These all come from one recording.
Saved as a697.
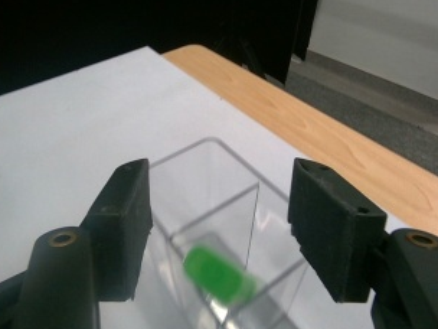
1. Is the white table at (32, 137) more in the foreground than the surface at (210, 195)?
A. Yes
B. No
B.
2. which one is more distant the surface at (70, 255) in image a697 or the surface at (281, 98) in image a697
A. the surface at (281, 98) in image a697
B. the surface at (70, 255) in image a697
A.
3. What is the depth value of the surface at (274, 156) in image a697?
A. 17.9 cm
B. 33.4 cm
B.
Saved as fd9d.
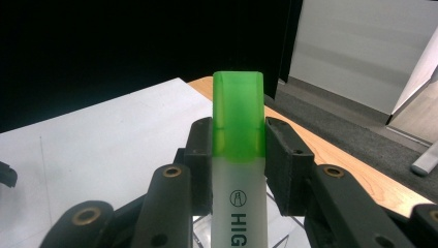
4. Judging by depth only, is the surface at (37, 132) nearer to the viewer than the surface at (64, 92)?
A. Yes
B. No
A.
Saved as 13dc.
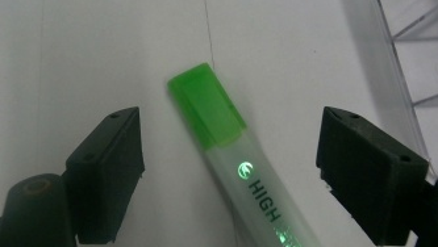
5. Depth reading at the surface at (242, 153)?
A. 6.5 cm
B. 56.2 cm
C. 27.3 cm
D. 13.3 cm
D.
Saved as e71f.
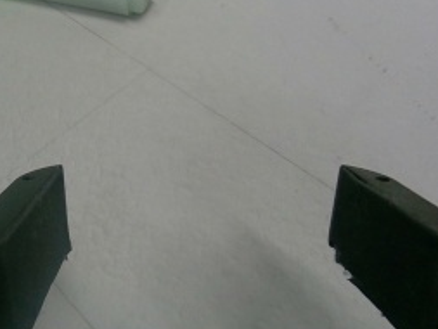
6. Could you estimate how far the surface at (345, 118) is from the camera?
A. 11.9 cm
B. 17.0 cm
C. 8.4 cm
B.
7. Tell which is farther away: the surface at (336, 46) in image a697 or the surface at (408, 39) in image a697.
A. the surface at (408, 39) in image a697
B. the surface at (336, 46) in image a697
B.
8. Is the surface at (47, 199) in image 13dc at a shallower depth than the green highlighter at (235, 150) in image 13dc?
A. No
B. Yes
B.
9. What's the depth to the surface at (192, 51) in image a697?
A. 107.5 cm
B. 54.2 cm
B.
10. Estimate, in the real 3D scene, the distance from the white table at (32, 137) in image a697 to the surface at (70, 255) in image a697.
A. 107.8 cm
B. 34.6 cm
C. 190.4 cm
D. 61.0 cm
B.
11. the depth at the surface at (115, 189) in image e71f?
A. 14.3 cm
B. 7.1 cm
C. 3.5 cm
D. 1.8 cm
A.
